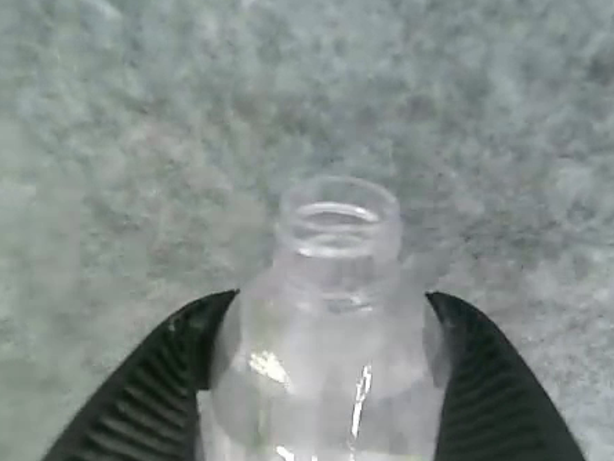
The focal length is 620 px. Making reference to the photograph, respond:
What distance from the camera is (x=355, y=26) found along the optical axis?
0.110 m

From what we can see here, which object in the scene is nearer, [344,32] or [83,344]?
[344,32]

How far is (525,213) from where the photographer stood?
125 mm

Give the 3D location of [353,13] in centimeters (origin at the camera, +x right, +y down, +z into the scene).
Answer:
(0.8, -3.8, 10.9)

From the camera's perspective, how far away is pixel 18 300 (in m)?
0.148

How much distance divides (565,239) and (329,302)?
0.164 feet

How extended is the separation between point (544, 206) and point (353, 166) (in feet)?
0.128

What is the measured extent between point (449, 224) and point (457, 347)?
0.089 ft

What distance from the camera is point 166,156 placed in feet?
0.414

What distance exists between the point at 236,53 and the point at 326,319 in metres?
0.054

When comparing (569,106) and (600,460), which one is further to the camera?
(600,460)

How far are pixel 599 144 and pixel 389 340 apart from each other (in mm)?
55

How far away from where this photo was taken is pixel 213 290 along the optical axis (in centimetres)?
14.2

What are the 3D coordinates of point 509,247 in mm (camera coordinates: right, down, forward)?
(42, 4, 129)

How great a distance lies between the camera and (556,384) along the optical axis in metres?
0.146

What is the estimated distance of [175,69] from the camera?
0.384 feet

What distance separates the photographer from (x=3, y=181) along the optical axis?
0.133m

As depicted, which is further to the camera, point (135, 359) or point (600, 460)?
point (600, 460)

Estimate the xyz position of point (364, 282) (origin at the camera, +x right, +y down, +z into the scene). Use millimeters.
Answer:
(12, 10, 126)

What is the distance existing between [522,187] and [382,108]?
0.105ft

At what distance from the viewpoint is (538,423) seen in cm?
9.2
